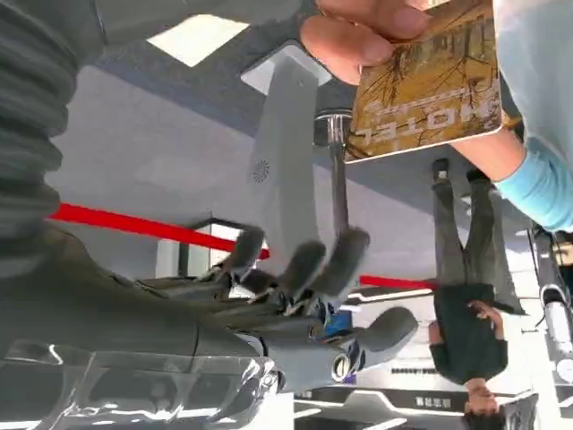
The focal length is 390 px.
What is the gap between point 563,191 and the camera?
56.1cm

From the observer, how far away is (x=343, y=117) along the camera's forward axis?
6.255ft

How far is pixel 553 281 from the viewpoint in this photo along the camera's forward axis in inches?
54.87

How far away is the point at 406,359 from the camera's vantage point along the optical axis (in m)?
5.734

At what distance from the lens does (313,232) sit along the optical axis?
1.405 meters
